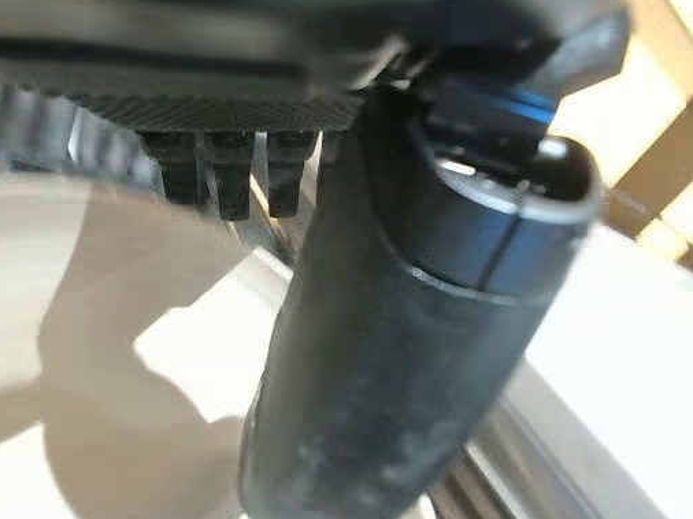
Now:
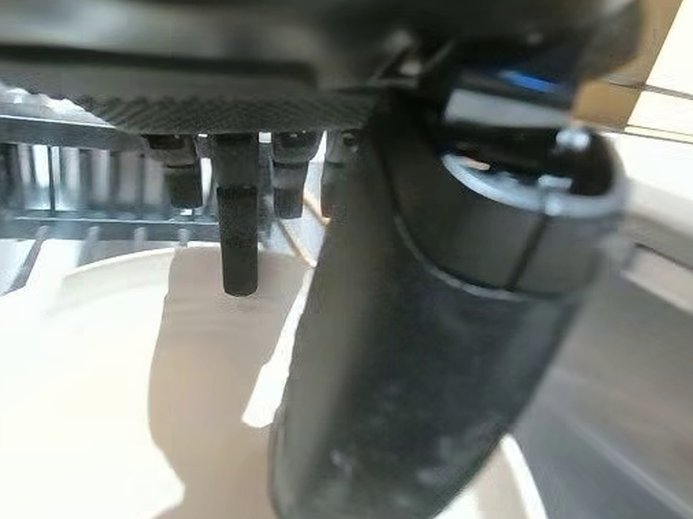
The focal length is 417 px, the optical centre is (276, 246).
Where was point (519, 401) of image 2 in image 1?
on the gripper
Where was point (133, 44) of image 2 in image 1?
on the gripper
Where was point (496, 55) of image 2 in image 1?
on the gripper
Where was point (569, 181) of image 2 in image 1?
on the gripper
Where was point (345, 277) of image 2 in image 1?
on the gripper
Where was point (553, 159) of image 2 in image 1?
on the gripper
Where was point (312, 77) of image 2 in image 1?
on the gripper
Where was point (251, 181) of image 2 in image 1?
moved
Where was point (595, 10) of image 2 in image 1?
on the gripper
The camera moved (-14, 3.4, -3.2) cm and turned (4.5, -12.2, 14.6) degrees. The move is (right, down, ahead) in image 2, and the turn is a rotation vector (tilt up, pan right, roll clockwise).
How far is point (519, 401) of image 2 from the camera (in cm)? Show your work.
Match in image 1: it moves with the camera, so can't triangulate
Depth by eye ≈ 6.3 cm
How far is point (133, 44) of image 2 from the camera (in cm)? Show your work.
Match in image 1: it moves with the camera, so can't triangulate
Depth by eye ≈ 5.3 cm
